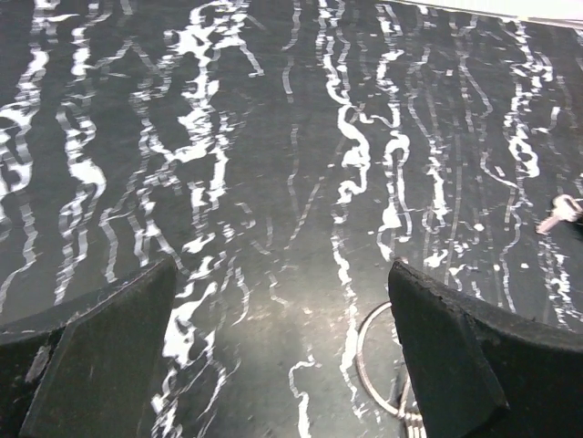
left or right for the key
Use a full sentence. The lateral correction needed for the key is to the right.
How far forward must the end effector still travel before its fingertips draw level with the key? Use a full sentence. The approach depth from the fingertips to the key is about 136 millimeters.
